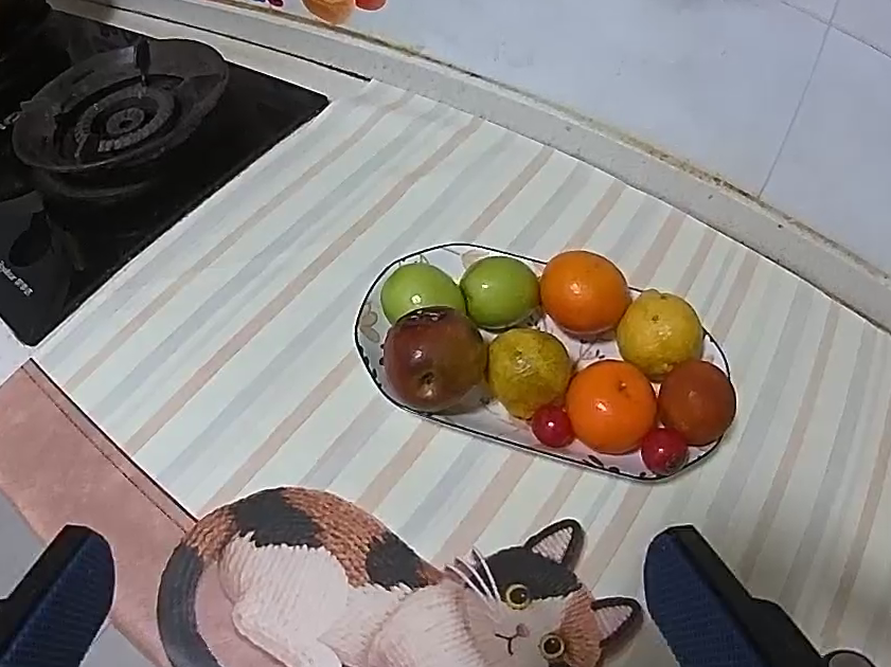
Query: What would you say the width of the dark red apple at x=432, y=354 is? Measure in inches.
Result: About 2.5 inches
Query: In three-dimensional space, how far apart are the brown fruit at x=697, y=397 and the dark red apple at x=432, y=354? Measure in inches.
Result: About 6.7 inches
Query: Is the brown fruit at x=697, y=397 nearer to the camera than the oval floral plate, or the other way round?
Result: The brown fruit
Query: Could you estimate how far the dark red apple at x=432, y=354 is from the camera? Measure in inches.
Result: About 15.3 inches
